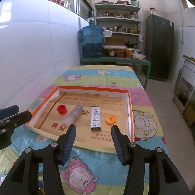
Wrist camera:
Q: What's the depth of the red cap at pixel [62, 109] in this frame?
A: 285 mm
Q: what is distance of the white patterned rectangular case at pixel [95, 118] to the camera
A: 252 mm
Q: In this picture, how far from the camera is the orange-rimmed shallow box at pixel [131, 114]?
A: 236 mm
